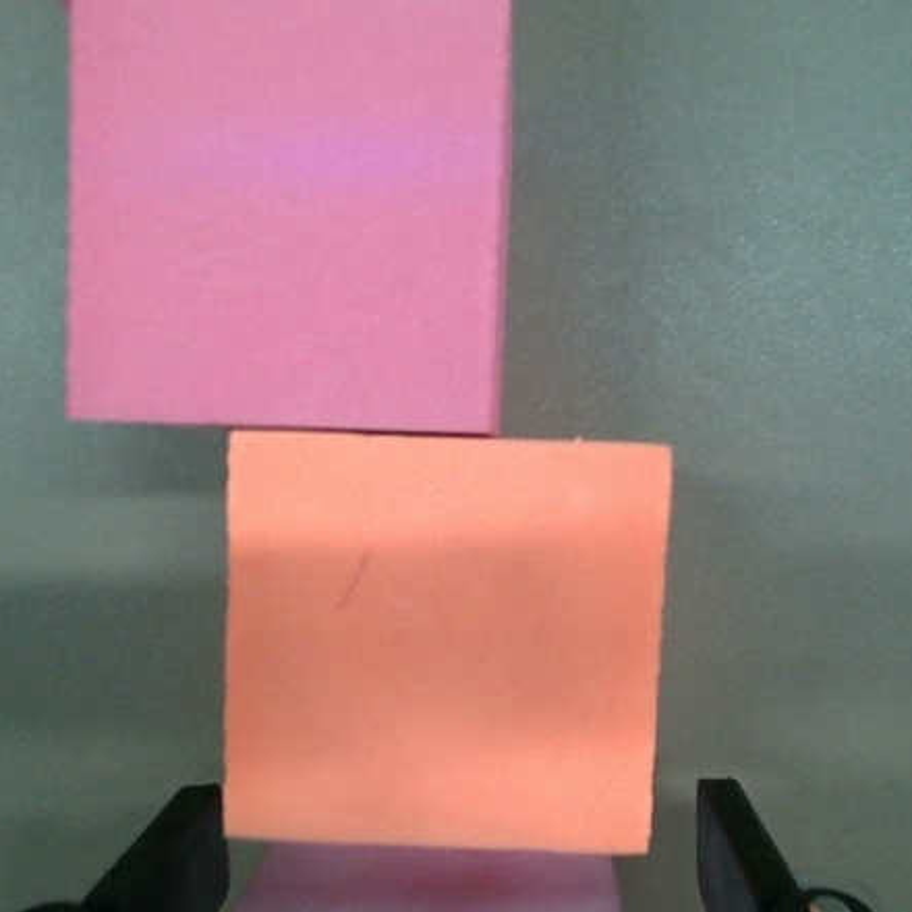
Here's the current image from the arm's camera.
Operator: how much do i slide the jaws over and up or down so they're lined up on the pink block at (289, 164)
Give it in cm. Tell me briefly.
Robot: Move the gripper 2.0 centimeters to the left and 11.1 centimeters up.
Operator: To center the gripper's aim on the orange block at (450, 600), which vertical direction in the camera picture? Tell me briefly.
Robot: Direction: up.
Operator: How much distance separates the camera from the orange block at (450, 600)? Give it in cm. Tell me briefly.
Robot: 11.3 centimeters, roughly.
